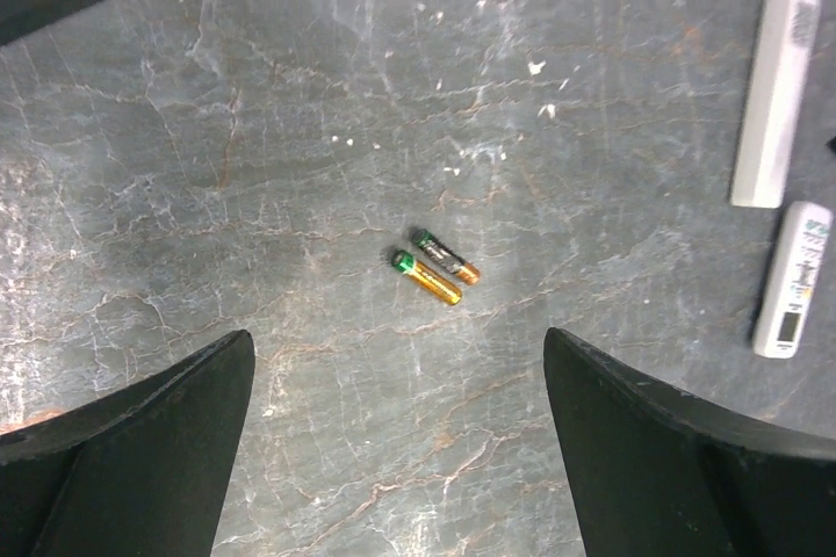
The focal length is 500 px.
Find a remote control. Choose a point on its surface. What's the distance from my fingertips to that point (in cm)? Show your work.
Where the fingertips would meet: pixel (397, 342), depth ≈ 14.9 cm
Remote control: pixel (804, 234), depth ≈ 40.5 cm
Ahead = object depth − fingertip depth = 40.5 − 14.9 = 25.6 cm
Right of the fingertips ≈ 32.9 cm
Down from the fingertips ≈ -5.5 cm
Straight-line distance = √(ahead² + right² + down²) = √(25.6² + 32.9² + (-5.5)²) = 42.0 cm
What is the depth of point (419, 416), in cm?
27.9
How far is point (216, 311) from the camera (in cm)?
21.7
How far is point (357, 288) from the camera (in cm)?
24.7
